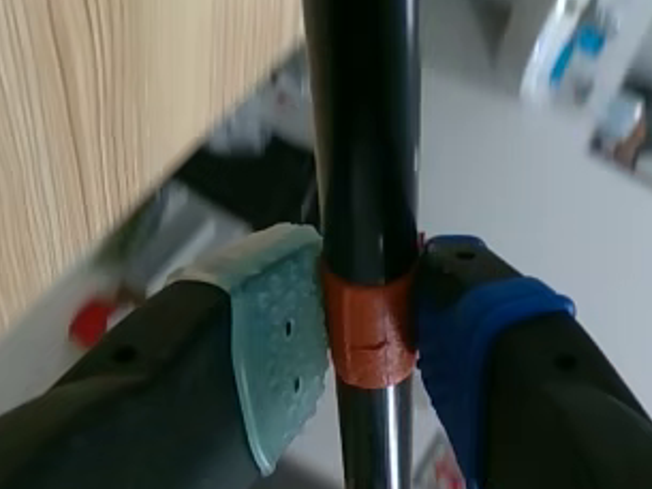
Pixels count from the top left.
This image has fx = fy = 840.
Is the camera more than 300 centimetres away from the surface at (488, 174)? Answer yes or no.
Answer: No.
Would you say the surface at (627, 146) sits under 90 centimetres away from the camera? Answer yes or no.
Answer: No.
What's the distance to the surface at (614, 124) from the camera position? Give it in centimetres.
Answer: 218.1 centimetres.
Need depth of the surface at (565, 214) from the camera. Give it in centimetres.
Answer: 223.1 centimetres.
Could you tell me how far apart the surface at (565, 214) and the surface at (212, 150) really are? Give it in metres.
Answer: 0.945 metres.
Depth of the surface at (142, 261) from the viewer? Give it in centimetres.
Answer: 217.5 centimetres.
